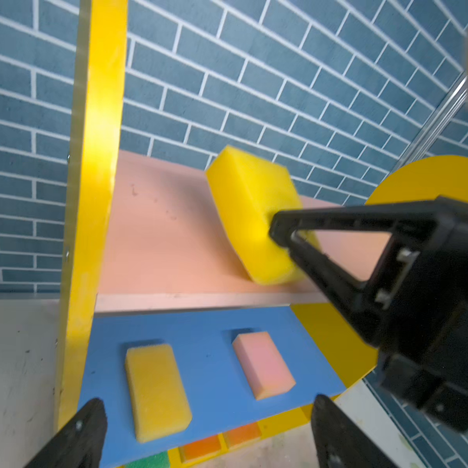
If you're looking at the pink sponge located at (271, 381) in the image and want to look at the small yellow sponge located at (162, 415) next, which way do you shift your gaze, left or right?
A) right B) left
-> B) left
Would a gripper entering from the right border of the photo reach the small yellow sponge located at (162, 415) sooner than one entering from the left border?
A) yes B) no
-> B) no
